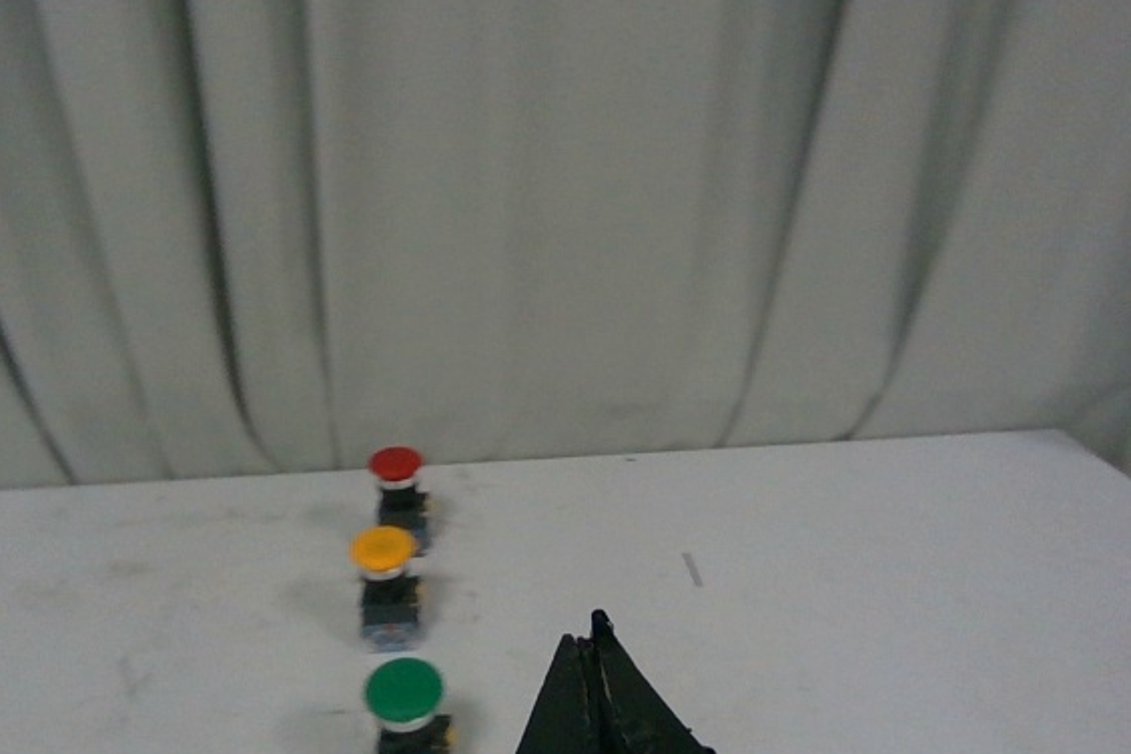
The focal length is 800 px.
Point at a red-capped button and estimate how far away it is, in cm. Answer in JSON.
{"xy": [398, 462], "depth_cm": 55.2}
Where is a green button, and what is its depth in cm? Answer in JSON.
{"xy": [402, 690], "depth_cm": 37.0}
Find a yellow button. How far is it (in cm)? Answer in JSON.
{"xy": [380, 550], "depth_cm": 46.6}
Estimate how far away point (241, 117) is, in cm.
50.2
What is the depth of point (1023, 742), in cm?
43.1
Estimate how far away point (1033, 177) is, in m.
0.554
